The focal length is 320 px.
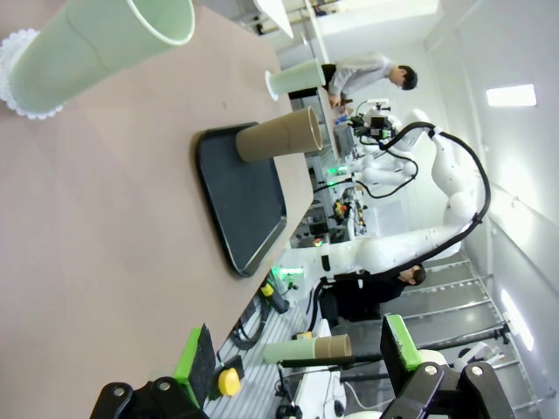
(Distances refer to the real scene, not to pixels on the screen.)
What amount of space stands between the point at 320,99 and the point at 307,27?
6.874 ft

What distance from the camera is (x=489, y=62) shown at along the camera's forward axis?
2462mm

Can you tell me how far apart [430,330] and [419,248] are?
311.5 cm

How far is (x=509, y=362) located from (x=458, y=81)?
11.160 feet

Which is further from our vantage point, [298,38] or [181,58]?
[298,38]

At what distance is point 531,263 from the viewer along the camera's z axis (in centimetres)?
235.7

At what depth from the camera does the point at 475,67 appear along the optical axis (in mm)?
2825

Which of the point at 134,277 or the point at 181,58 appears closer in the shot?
the point at 134,277

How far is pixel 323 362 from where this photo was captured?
0.76 metres

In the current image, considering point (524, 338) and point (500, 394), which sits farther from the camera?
point (524, 338)

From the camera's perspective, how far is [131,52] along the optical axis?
0.17 meters

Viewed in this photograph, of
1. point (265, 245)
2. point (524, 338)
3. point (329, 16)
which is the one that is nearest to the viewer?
point (265, 245)

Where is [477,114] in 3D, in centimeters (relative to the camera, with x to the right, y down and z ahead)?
(233.4, -117.9, 313.4)

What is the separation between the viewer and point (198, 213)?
1.519ft

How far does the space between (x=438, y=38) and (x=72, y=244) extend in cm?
493.5

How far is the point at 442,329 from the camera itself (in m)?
3.36

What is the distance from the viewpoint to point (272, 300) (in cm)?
93.8

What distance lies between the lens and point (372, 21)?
342.4 centimetres

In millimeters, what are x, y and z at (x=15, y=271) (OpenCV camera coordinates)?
(-208, 45, 187)

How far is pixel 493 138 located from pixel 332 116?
1.97m

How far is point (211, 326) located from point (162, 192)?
7.95 inches

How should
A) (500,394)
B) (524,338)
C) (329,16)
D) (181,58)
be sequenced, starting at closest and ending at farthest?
(500,394)
(181,58)
(524,338)
(329,16)

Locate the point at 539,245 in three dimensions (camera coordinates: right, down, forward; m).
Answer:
(2.332, 0.278, 2.174)
